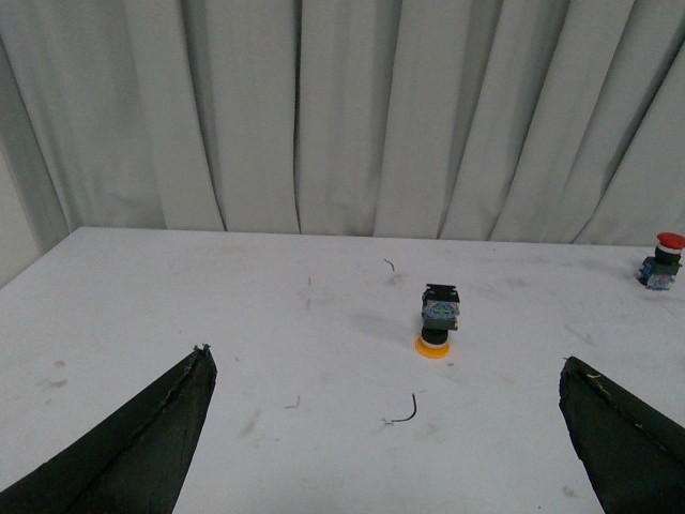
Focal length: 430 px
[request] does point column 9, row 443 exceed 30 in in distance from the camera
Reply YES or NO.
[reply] NO
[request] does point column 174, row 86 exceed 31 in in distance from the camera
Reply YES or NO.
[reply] NO
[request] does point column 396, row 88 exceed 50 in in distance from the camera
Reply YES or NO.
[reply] NO
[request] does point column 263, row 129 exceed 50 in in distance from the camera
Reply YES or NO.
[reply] NO
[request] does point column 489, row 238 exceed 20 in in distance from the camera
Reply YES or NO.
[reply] YES
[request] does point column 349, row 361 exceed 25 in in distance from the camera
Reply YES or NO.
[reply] NO
